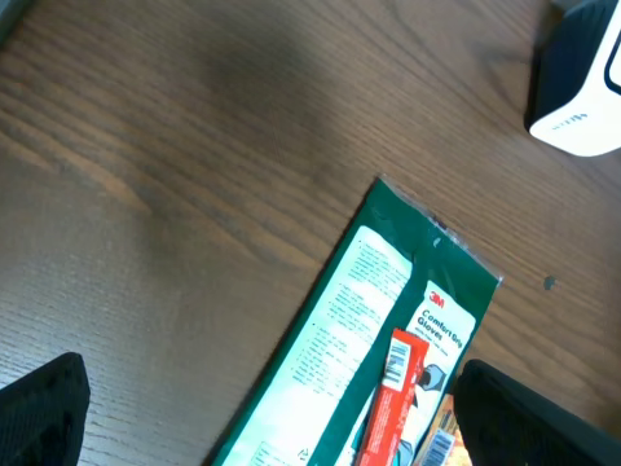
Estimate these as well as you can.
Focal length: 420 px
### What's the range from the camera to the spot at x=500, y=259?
Close to 38.0 cm.

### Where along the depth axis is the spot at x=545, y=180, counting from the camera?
41.3 cm, roughly.

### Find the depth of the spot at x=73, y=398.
I'd estimate 8.5 cm.

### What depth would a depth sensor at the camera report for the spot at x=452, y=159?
Depth: 36.8 cm.

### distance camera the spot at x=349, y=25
I'd say 33.7 cm.

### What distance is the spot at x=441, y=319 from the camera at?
Around 32.8 cm.

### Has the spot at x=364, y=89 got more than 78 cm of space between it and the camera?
no

